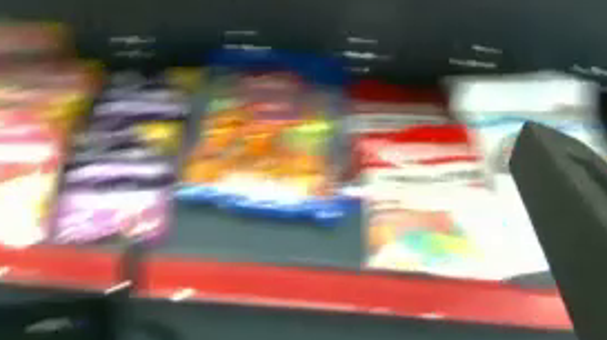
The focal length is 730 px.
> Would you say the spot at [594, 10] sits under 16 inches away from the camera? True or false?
false
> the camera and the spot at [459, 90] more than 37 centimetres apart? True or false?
true
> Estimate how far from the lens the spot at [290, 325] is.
109.5 centimetres
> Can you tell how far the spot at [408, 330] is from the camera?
112.3 centimetres
